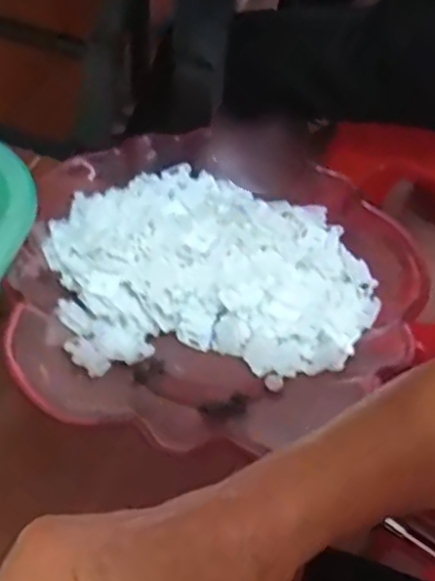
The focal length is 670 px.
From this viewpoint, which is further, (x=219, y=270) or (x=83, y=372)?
(x=219, y=270)

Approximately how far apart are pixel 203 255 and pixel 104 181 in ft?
0.290

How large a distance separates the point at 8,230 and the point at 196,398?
0.148 meters

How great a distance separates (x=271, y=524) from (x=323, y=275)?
24.8 centimetres

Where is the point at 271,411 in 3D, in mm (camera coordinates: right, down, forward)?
(33, 73, 399)

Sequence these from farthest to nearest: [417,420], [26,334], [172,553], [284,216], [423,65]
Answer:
1. [423,65]
2. [284,216]
3. [26,334]
4. [417,420]
5. [172,553]

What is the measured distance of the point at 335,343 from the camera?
416mm

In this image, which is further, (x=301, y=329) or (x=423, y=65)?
(x=423, y=65)

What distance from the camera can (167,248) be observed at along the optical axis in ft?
1.433

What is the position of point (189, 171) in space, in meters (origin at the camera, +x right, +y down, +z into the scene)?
(-0.019, -0.084, 0.477)

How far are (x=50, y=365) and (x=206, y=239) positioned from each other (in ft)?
0.425

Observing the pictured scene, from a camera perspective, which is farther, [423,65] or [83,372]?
[423,65]

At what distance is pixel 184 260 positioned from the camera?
43.7 centimetres

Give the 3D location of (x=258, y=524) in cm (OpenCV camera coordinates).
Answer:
(1.3, 7.5, 21.3)

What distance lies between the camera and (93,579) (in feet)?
0.603

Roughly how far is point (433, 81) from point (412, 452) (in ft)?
1.827

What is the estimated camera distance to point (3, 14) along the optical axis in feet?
1.814

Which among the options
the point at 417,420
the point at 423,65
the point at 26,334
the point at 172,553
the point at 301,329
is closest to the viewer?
the point at 172,553

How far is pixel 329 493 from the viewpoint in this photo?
0.751 ft

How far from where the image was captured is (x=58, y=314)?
1.347ft

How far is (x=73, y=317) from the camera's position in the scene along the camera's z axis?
16.36 inches

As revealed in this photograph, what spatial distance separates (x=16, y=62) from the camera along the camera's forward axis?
573 mm

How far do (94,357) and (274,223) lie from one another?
0.151 meters
